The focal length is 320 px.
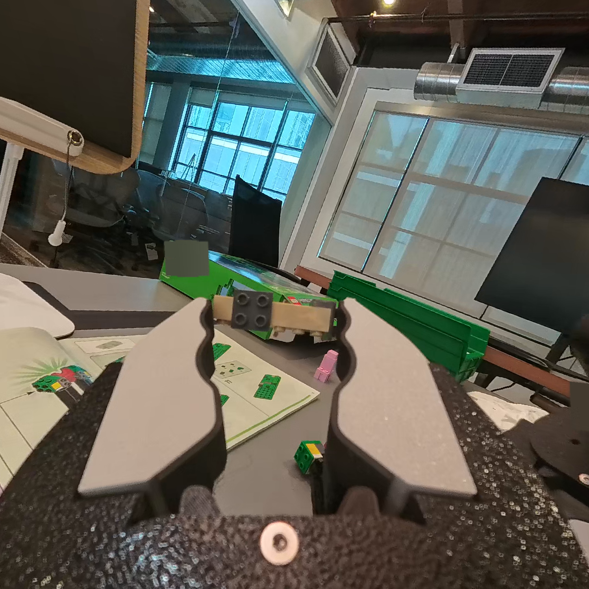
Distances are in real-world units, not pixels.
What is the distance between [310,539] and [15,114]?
0.33 m

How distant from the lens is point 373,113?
4.49 meters

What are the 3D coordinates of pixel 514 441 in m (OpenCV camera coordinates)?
(0.139, 0.095, 0.203)

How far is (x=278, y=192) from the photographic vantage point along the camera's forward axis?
16.582 feet

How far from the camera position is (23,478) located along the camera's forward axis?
56 millimetres

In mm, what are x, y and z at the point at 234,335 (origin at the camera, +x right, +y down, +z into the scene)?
(-88, 61, 451)

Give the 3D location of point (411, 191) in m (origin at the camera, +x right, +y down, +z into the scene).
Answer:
(1.473, -1.289, 4.293)

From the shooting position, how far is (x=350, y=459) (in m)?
0.07

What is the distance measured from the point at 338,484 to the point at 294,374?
0.632ft

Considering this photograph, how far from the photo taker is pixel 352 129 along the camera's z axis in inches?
179.93

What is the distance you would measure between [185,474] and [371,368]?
0.181ft

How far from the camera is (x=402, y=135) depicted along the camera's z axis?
4371mm

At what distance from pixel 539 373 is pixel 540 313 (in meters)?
2.14

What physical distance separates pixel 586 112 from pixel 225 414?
4134 mm

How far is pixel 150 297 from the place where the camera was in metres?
0.47

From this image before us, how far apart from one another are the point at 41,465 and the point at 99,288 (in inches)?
17.06

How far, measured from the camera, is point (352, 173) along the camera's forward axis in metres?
4.65

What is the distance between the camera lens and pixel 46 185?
3055 millimetres
